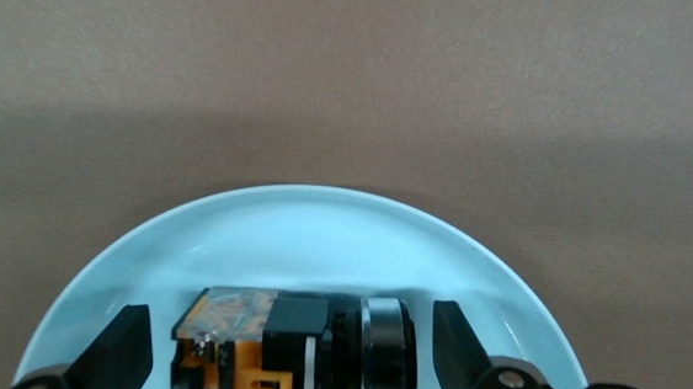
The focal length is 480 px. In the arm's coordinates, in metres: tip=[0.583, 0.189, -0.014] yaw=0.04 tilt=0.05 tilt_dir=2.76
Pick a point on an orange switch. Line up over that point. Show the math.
Orange switch: pixel (297, 356)
Where the gripper would land: (295, 312)
Gap right in the picture ≈ 0.005 m
Gap up in the picture ≈ 0.006 m (as if seen from straight overhead; perspective puts the point's pixel below the landing spot)
Picture right, in the arm's axes = (cos(yaw), sin(yaw)) = (cos(0.04), sin(0.04)) = (0.999, 0.040)
Picture up, in the arm's axes = (-sin(yaw), cos(yaw)) = (-0.040, 0.999)
Move = gap right * picture right + gap up * picture up = 0.005 * (0.999, 0.040) + 0.006 * (-0.040, 0.999) = (0.005, 0.006) m
Target = tip + move = (0.583, 0.189) + (0.005, 0.006) = (0.588, 0.195) m
Length of the move = sqrt(0.005^2 + 0.006^2) = 0.008 m
Lined up already (within 0.02 m)? 0.008 < 0.02, so yes
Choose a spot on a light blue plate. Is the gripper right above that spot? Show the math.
Light blue plate: pixel (297, 225)
Where the gripper would land: (295, 312)
Gap right in the picture ≈ 0.002 m
Gap up in the picture ≈ 0.033 m
Picture right, in the arm's axes = (cos(yaw), sin(yaw)) = (cos(0.04), sin(0.04)) = (0.999, 0.040)
Picture up, in the arm's axes = (-sin(yaw), cos(yaw)) = (-0.040, 0.999)
Move = gap right * picture right + gap up * picture up = 0.002 * (0.999, 0.040) + 0.033 * (-0.040, 0.999) = (0.001, 0.033) m
Target = tip + move = (0.583, 0.189) + (0.001, 0.033) = (0.584, 0.222) m
Length of the move = sqrt(0.001^2 + 0.033^2) = 0.033 m
Lined up (within 0.02 m)? 0.033 >= 0.02, so no
